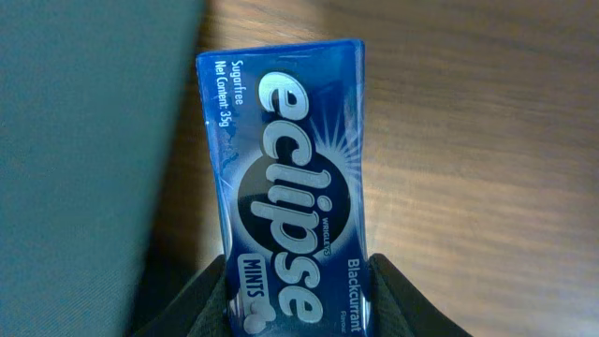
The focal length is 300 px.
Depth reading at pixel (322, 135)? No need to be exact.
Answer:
7 cm.
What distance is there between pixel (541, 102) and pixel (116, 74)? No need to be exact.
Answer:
20 cm.
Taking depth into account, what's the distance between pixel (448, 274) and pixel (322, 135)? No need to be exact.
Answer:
15 cm.
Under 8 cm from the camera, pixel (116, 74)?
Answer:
No.
